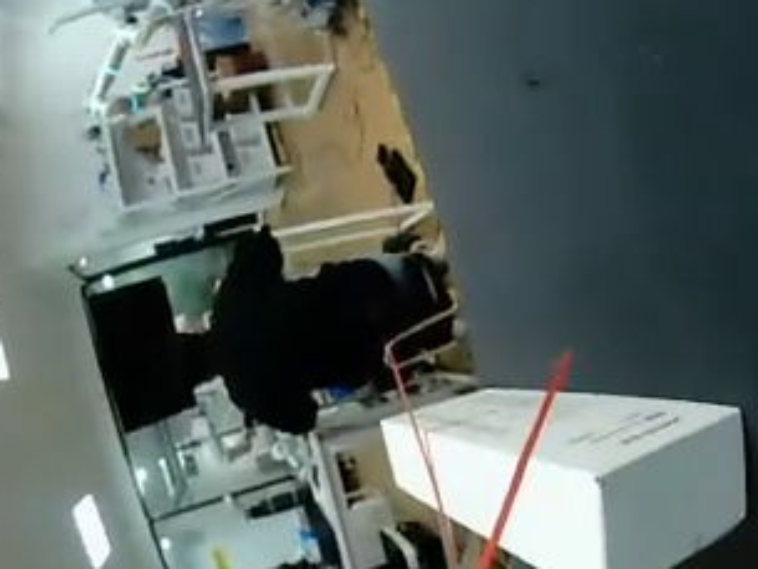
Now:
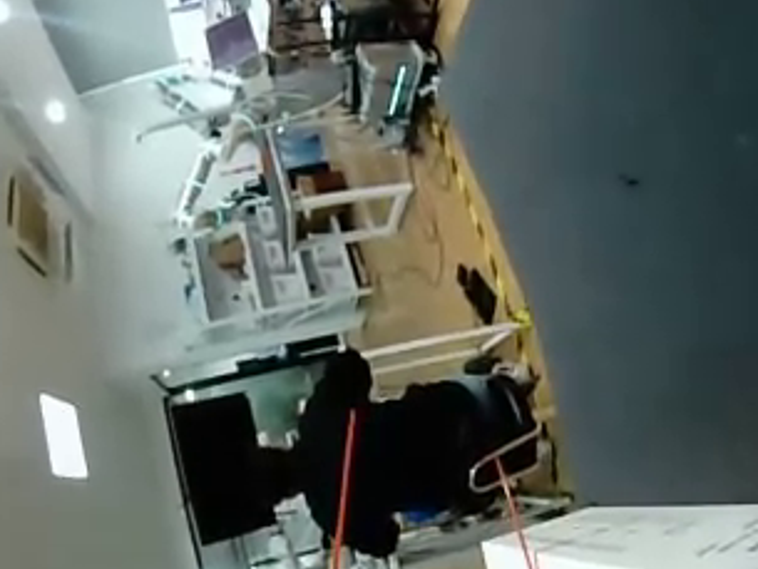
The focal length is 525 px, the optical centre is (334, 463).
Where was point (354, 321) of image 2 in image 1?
[272, 199]
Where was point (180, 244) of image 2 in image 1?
[94, 132]
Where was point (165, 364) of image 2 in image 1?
[81, 252]
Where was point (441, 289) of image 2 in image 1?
[360, 167]
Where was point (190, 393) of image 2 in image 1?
[107, 280]
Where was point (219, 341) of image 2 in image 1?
[136, 225]
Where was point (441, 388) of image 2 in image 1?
[355, 267]
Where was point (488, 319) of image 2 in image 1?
[407, 198]
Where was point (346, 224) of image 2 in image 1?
[266, 104]
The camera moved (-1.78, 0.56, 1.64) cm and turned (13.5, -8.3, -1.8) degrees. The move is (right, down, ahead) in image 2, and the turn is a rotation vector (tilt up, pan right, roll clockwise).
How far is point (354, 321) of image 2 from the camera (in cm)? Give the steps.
Match in image 1: (272, 199)
Lens distortion: too large to triangulate
Depth by eye: about 494.0 cm
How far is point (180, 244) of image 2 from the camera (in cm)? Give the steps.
Match in image 1: (94, 132)
Lens distortion: too large to triangulate
Depth by eye: about 455.2 cm
